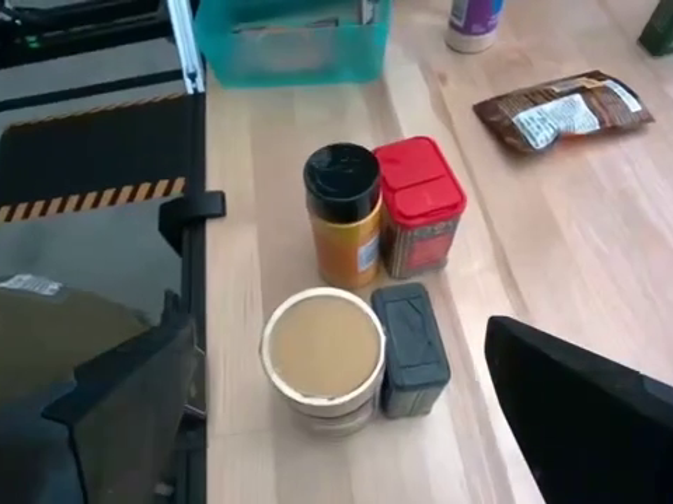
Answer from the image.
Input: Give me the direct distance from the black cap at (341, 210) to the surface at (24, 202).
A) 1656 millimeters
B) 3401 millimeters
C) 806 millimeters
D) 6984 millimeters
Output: A
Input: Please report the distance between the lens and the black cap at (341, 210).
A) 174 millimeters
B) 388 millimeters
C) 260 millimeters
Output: C
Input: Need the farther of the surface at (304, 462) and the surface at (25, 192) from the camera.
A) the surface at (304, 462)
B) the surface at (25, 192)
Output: B
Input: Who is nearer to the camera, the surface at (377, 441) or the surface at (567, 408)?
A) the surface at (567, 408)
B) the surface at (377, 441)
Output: A
